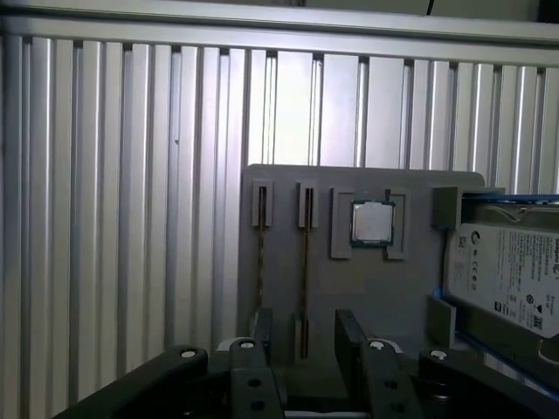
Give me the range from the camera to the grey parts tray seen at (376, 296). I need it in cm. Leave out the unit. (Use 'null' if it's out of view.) 29.3
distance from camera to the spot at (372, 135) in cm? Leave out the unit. 29.4
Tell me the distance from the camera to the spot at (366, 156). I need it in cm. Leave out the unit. 29.4
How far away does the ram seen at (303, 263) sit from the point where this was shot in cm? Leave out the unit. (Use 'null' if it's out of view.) 28.8
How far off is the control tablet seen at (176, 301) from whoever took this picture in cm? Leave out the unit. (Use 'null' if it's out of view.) null
